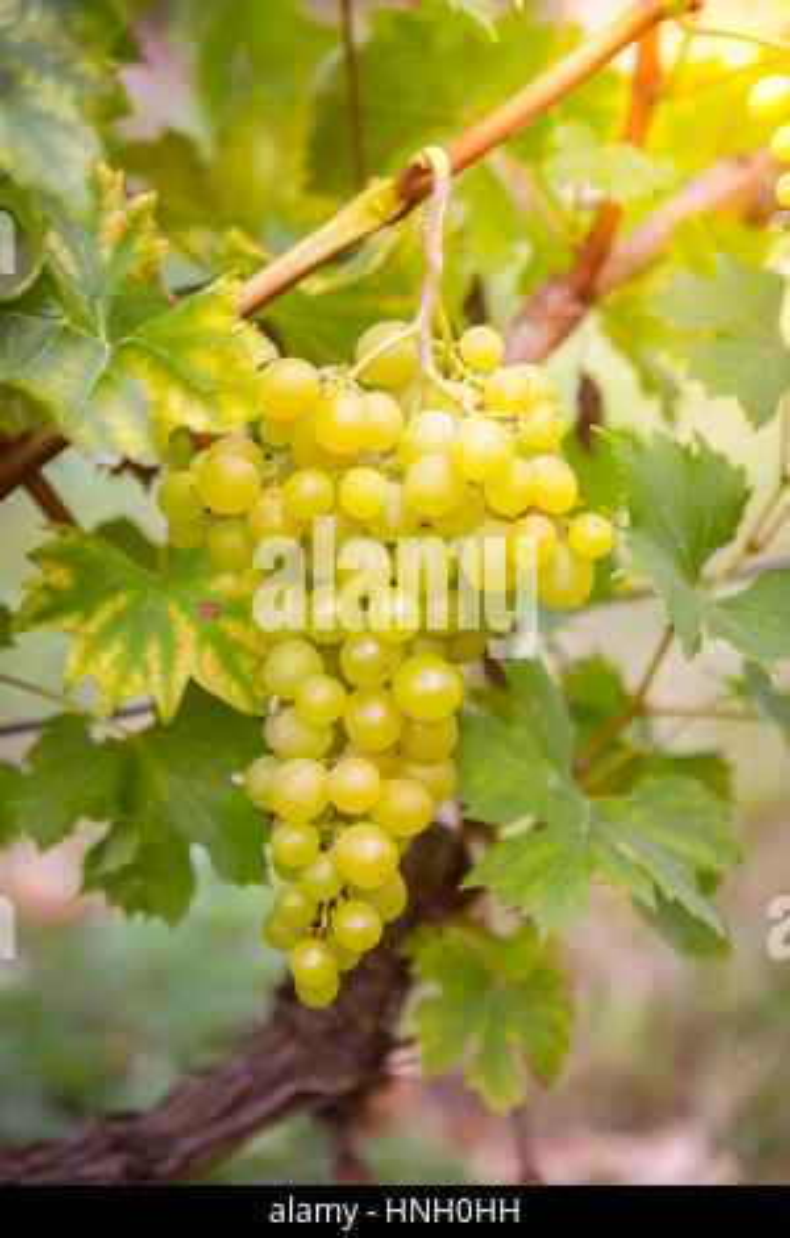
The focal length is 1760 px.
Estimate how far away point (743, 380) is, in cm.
58.4
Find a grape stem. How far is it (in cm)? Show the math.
Location: (433, 256)
Edges: (422, 385), (438, 146)
Apparent size = √((438 − 422)² + (385 − 146)²) = 240 px
Actual size ≈ 6.1 cm
Distance = focal length × actual size ÷ apparent size = 1760 × 6.1 ÷ 240 = 44.7 cm
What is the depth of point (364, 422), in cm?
45.2
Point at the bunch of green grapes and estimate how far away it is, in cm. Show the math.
Location: (401, 620)
Edges: (306, 999), (438, 346)
Apparent size = √((438 − 306)² + (999 − 346)²) = 666 px
Actual size ≈ 17.6 cm
Distance = focal length × actual size ÷ apparent size = 1760 × 17.6 ÷ 666 = 46.5 cm
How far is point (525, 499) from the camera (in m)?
0.457
